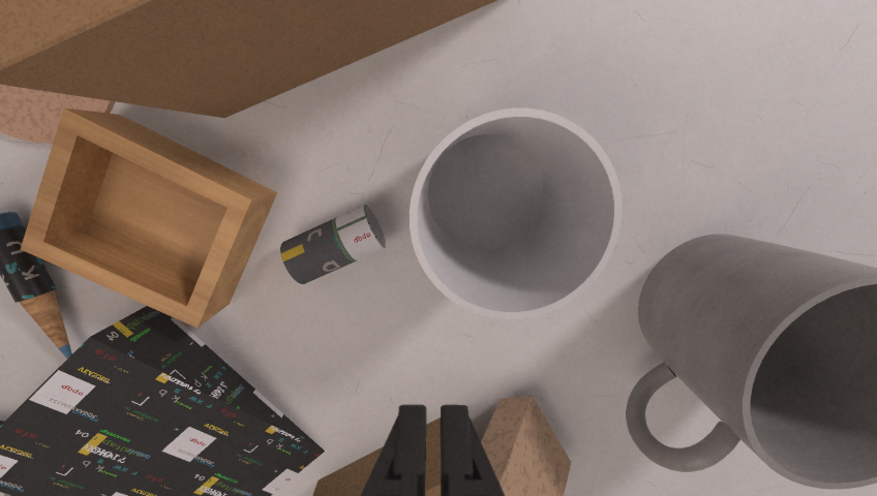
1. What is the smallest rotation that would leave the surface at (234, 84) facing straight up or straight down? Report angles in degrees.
90°
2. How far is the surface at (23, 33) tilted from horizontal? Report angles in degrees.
0°
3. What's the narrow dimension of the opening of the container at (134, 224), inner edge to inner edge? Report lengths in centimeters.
5.7 centimetres
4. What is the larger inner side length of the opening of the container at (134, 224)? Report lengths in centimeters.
7.3 centimetres
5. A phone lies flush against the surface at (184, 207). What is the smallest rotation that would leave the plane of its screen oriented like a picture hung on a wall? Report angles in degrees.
90°
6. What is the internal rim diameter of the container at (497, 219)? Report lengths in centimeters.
6.9 centimetres
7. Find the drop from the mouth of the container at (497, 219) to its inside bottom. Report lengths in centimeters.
8.7 centimetres
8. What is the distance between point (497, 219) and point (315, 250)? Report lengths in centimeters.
9.9 centimetres
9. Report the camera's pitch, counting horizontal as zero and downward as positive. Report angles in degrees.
77°
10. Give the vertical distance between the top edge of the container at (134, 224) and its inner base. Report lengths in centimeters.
2.6 centimetres
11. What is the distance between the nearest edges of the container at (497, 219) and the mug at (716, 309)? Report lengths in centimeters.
7.0 centimetres
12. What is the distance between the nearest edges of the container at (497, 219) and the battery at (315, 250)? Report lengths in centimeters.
2.7 centimetres
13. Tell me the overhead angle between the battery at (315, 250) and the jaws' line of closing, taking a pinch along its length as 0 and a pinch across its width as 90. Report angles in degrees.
25°
